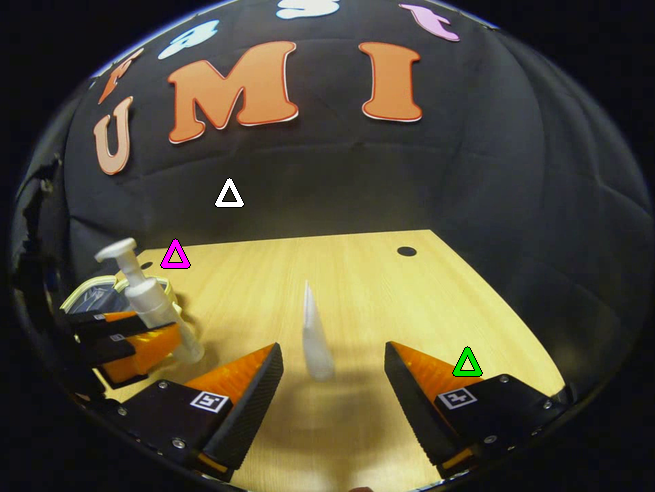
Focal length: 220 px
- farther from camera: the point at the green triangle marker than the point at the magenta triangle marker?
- no
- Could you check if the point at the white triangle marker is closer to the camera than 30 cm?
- no
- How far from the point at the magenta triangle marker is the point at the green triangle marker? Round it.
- 83 cm
